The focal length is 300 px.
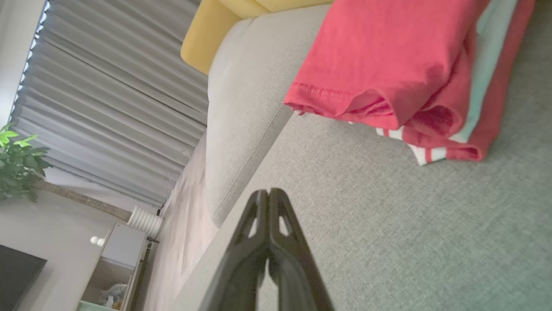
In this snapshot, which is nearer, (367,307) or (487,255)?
(487,255)

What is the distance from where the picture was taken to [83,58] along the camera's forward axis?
10.663ft

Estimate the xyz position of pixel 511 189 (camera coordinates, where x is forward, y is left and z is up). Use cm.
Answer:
(12.7, -10.0, -1.5)

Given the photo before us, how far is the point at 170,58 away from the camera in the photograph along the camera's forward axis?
343.2 cm

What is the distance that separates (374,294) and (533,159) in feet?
0.32

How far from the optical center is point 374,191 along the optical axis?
189 mm

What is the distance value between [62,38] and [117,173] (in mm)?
1654

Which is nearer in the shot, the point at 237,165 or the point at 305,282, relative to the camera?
the point at 305,282

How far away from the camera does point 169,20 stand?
10.794ft

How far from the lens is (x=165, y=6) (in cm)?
323.7

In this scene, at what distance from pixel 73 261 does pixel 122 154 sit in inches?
59.34

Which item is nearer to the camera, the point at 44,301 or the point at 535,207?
the point at 535,207

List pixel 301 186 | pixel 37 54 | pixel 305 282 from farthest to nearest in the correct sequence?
pixel 37 54, pixel 301 186, pixel 305 282

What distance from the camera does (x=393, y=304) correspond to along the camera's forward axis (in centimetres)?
14.4

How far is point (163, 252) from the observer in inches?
104.42

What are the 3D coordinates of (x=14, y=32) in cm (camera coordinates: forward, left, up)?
(288.3, 263.4, 124.6)

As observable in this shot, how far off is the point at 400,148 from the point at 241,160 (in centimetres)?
46.5

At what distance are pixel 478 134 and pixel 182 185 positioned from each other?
342.9cm

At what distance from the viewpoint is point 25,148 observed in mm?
2851

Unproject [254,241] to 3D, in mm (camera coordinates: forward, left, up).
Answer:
(77, 6, -23)

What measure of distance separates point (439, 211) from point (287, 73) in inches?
19.33

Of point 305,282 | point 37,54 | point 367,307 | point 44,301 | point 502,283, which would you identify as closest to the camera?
point 305,282

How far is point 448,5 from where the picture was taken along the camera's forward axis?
0.448ft
